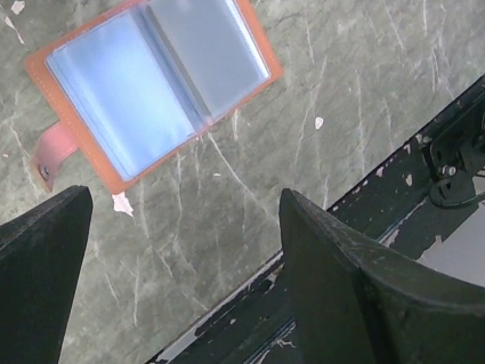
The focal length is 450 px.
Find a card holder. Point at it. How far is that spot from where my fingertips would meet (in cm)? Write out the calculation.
Where the fingertips would meet: at (205, 199), depth ≈ 14.9 cm
Card holder: at (148, 74), depth ≈ 29.4 cm
Ahead = object depth - fingertip depth = 29.4 - 14.9 = 14.5 cm
Right of the fingertips ≈ -3.6 cm
Down from the fingertips ≈ -6.4 cm
Distance = sqrt(ahead^2 + right^2 + down^2) = sqrt(14.5^2 + (-3.6)^2 + (-6.4)^2) = 16.3 cm
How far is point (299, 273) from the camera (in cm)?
11.8
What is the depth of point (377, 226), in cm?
41.9
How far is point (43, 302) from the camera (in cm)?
10.5
